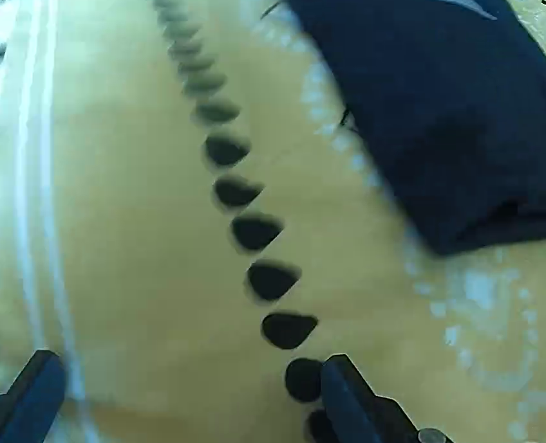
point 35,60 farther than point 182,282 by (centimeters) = 2.9
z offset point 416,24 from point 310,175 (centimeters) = 5.0
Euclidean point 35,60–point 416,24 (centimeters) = 21.7
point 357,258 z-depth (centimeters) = 15.1
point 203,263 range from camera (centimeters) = 13.0
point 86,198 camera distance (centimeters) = 12.6
